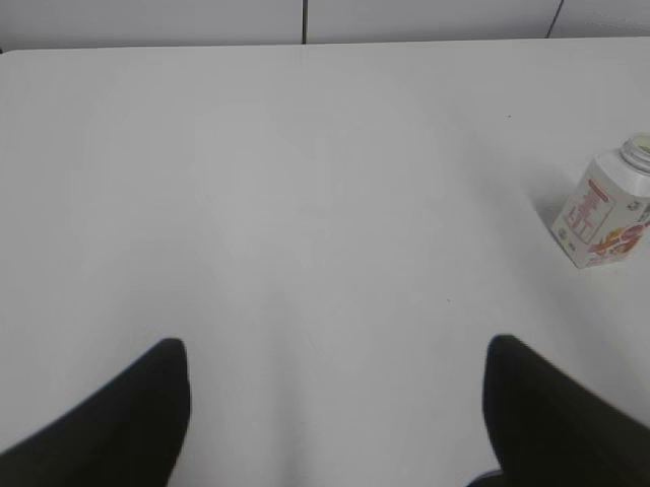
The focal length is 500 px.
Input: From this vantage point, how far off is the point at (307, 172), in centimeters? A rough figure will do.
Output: 44 cm
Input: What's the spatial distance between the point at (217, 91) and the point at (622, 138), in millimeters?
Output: 405 mm
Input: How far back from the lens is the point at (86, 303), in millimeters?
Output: 337 mm
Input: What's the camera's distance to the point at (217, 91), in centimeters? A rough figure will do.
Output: 52 cm
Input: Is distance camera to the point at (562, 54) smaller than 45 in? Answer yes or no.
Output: yes
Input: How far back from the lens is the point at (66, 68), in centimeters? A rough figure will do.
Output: 55 cm
